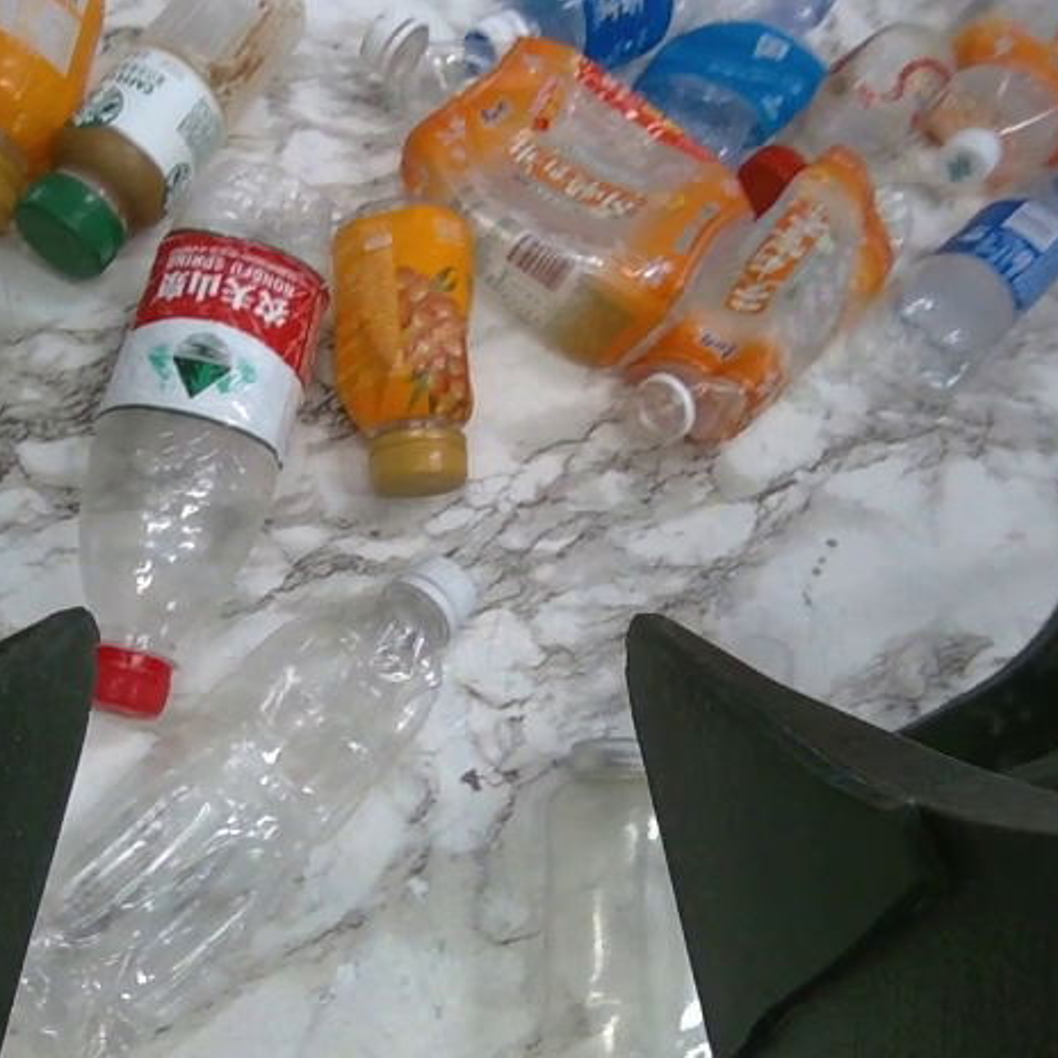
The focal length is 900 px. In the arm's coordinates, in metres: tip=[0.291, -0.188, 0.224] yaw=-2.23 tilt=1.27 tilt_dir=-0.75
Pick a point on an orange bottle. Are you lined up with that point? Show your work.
Orange bottle: pixel (10, 30)
Going straight down, the gripper lands at: (223, 768)
Gap right in the picture ≈ -0.109 m
Gap up in the picture ≈ 0.266 m
Picture right, in the arm's axes = (cos(yaw), sin(yaw)) = (cos(-2.23), sin(-2.23)) = (-0.612, -0.790)
Picture up, in the arm's axes = (-sin(yaw), cos(yaw)) = (0.790, -0.612)
Move = gap right × picture right + gap up × picture up = -0.109 × (-0.612, -0.790) + 0.266 × (0.790, -0.612) = (0.277, -0.077) m
New position = tip + move = (0.291, -0.188) + (0.277, -0.077) = (0.568, -0.265) m
Length of the move = √(0.277² + (-0.077)²) = 0.288 m
Lined up (within 0.02 m)? 0.288 ≥ 0.02, so no
